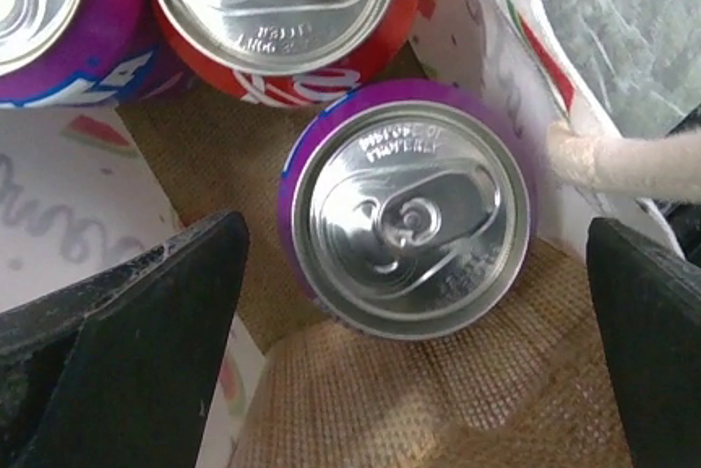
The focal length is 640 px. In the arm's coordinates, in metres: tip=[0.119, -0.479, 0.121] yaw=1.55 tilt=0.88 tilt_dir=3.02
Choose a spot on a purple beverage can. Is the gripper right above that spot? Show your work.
Purple beverage can: pixel (28, 15)
Spot straight below the gripper: (427, 230)
Offset right in the picture ≈ -0.087 m
Offset up in the picture ≈ 0.047 m
Picture right, in the arm's axes = (cos(yaw), sin(yaw)) = (cos(1.55), sin(1.55)) = (0.021, 1.000)
Picture up, in the arm's axes = (-sin(yaw), cos(yaw)) = (-1.000, 0.021)
Move = offset right * picture right + offset up * picture up = -0.087 * (0.021, 1.000) + 0.047 * (-1.000, 0.021) = (-0.049, -0.086) m
Target = tip + move = (0.119, -0.479) + (-0.049, -0.086) = (0.070, -0.565) m
Length of the move = sqrt((-0.049)^2 + (-0.086)^2) = 0.099 m
Lined up (within 0.02 m)? 0.099 >= 0.02, so no
